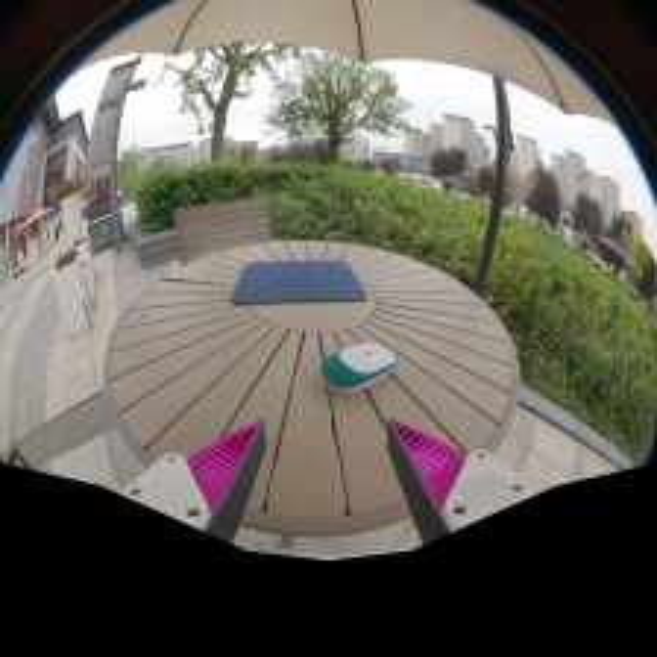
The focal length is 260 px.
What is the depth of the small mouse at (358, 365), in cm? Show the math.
Physical size ≈ 5.3 cm
Edges: (349, 346), (369, 386)
Apparent size = √((369 − 349)² + (386 − 346)²) = 45 px
Distance = focal length × physical size ÷ apparent size = 260 × 5.3 ÷ 45 = 30.6 cm
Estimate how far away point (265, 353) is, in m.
0.34
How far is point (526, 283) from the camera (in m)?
1.28
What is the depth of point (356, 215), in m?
2.14
